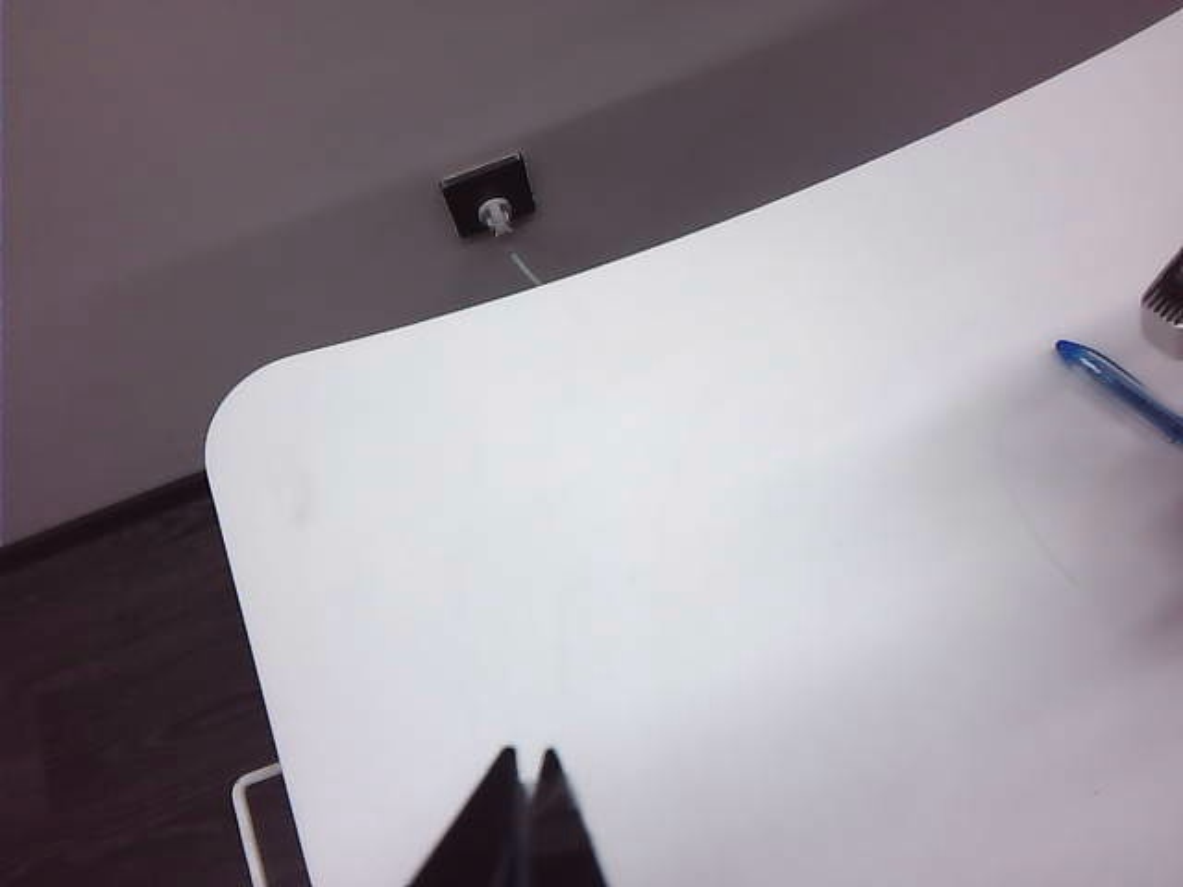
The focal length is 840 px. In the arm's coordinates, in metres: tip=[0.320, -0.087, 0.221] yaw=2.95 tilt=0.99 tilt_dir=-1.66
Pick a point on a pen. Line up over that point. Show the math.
Pen: at (1078, 355)
Spot straight below the gripper: (677, 856)
Error right in the picture ≈ 0.192 m
Error up in the picture ≈ 0.216 m
Picture right, in the arm's axes = (cos(yaw), sin(yaw)) = (cos(2.95), sin(2.95)) = (-0.982, 0.190)
Picture up, in the arm's axes = (-sin(yaw), cos(yaw)) = (-0.190, -0.982)
Move = error right · picture right + error up · picture up = 0.192 · (-0.982, 0.190) + 0.216 · (-0.190, -0.982) = (-0.230, -0.176) m
Target = tip + move = (0.320, -0.087) + (-0.230, -0.176) = (0.090, -0.263) m
Length of the move = √((-0.230)² + (-0.176)²) = 0.290 m
Lined up before the move (within 0.02 m)? 0.290 ≥ 0.02, so no
